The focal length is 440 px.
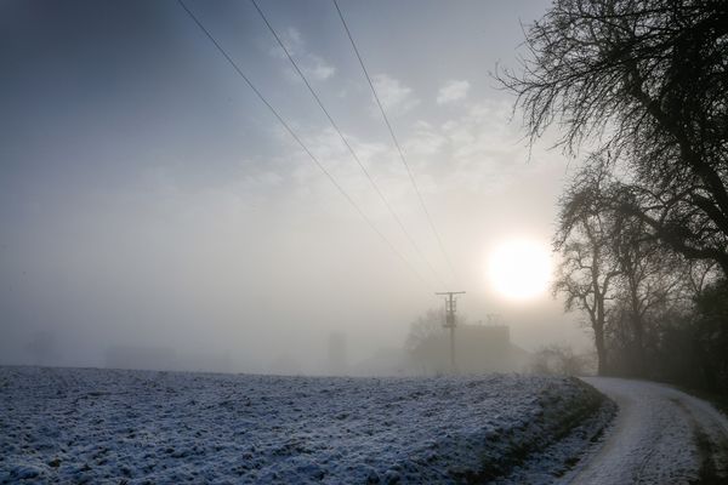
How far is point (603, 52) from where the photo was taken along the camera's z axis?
6.35 metres

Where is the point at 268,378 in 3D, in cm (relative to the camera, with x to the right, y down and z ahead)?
(-514, 736, 2386)

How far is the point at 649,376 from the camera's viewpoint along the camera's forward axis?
34.2 m

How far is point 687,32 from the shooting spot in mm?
5430

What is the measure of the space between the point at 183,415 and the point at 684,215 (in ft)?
58.6

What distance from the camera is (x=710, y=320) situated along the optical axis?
25.5 m

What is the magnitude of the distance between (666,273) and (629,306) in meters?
21.8

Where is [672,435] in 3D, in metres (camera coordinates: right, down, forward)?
(8.37, 5.24, 11.98)

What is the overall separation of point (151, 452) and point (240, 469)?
8.08 feet

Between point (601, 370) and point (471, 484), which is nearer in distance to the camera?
point (471, 484)

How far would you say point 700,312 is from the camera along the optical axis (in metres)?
23.8

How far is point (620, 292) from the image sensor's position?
34.5m

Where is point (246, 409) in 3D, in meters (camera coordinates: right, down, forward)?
(-3.86, 5.50, 14.57)

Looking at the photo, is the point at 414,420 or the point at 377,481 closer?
the point at 377,481

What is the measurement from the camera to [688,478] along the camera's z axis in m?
8.57

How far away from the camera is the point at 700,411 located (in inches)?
632

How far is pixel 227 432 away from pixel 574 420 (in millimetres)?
10329

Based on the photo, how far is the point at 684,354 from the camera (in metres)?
30.1

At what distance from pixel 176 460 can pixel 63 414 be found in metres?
6.75

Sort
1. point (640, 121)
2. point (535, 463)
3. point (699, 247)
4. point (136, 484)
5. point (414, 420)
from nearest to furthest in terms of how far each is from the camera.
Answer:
point (640, 121)
point (136, 484)
point (535, 463)
point (414, 420)
point (699, 247)

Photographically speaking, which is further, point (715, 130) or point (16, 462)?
point (16, 462)

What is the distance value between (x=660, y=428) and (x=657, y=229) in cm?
684

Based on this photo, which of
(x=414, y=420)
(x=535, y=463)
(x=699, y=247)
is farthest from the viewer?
(x=699, y=247)
